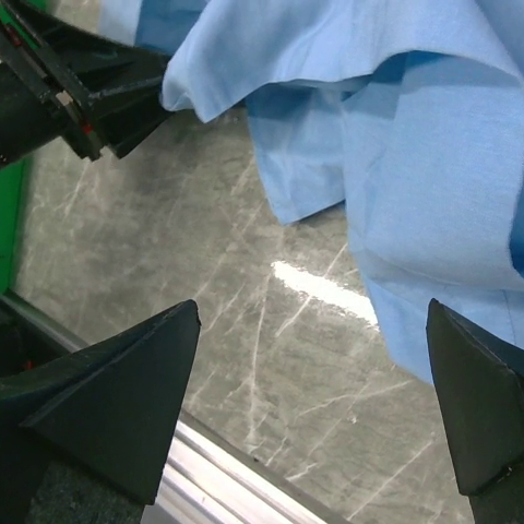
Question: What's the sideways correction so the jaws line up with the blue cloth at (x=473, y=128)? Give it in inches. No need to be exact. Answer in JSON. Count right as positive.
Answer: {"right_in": 2}

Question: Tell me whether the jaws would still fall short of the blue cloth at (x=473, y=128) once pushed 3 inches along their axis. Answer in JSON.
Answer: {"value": false}

